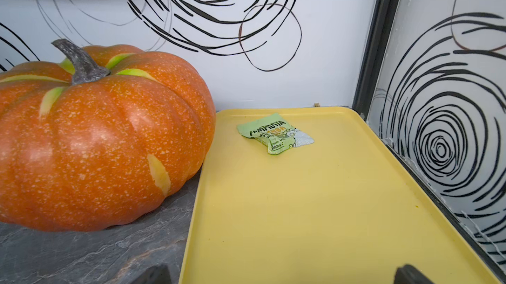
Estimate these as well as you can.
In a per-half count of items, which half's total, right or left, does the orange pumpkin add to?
Left.
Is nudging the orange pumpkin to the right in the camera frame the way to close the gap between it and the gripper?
Yes.
